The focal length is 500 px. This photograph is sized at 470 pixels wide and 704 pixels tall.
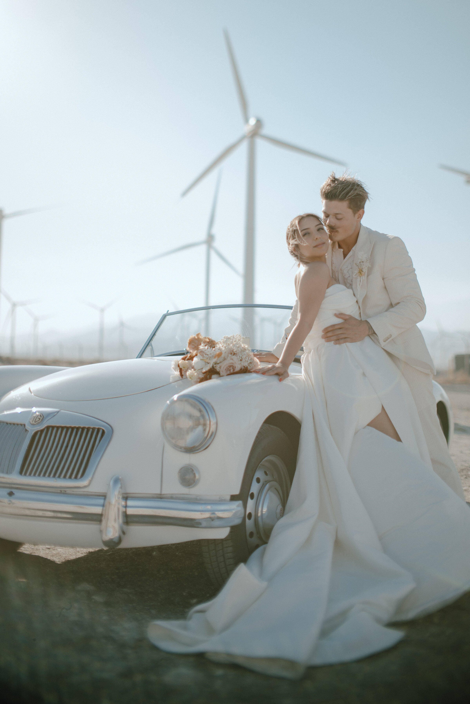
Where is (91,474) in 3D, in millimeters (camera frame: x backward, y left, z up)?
(-2314, 660, -563)

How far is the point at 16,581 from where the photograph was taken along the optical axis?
2.53m

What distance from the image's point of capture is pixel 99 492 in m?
2.29

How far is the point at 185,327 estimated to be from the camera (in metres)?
4.33

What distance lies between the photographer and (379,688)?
1573mm

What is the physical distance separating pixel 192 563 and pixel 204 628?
1.13m

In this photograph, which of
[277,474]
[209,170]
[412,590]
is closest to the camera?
[412,590]

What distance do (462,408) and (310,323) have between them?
13.8 m

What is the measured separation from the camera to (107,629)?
6.76 feet

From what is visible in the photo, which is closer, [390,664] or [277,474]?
[390,664]

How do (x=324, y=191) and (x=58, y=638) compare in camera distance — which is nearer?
(x=58, y=638)

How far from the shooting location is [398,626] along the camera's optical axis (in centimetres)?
201

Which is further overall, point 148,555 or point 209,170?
point 209,170

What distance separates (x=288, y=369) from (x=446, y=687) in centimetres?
178

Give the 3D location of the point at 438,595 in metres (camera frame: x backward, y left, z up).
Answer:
(-2.10, -0.85, -1.02)

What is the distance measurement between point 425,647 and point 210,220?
65.5 ft

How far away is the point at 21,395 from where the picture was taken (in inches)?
113

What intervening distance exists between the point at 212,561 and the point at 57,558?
1.20m

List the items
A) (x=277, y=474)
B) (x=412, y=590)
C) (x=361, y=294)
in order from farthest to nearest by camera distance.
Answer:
(x=361, y=294) > (x=277, y=474) > (x=412, y=590)

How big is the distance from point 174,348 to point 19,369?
1200 millimetres

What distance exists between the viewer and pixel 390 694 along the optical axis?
154 cm

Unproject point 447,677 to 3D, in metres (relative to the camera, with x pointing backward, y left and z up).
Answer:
(-1.61, -0.68, -1.04)

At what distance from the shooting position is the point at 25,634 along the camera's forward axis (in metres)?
1.96
